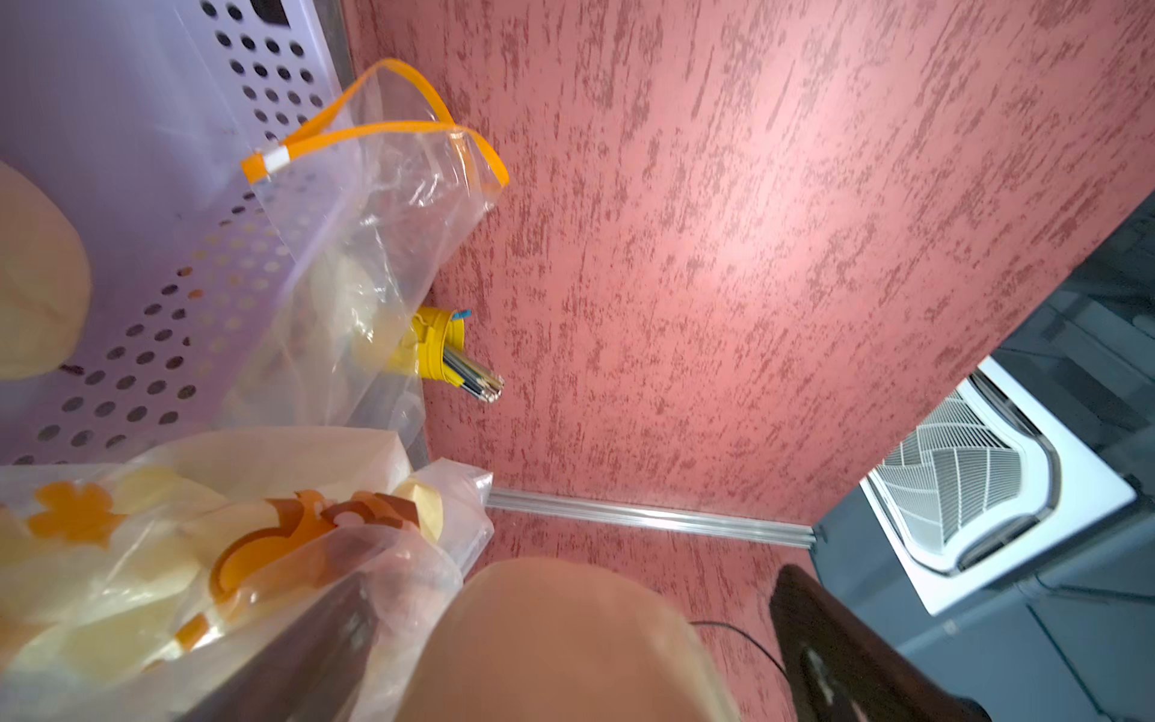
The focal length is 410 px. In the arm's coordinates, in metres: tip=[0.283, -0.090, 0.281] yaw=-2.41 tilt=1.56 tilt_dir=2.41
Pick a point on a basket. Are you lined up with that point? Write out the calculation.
Basket: at (126, 157)
Going straight down, the gripper lands at: (534, 583)
Error right in the image: about 0.067 m, after correcting for the viewing angle (in raw pixels, the point is left of the landing spot)
Error up in the image: about -0.181 m, after correcting for the viewing angle (in raw pixels, the point is above the landing spot)
Image right, in the arm's axes = (cos(yaw), sin(yaw)) = (cos(-2.41), sin(-2.41)) = (-0.744, -0.668)
Image up, in the arm's axes = (-sin(yaw), cos(yaw)) = (0.668, -0.744)
Move = error right * image right + error up * image up = 0.067 * (-0.744, -0.668) + (-0.181) * (0.668, -0.744) = (-0.171, 0.090) m
Target = tip + move = (0.283, -0.090) + (-0.171, 0.090) = (0.112, 0.000) m
Length of the move = sqrt((-0.171)^2 + 0.090^2) = 0.193 m
Lined up (within 0.02 m)? 0.193 >= 0.02, so no
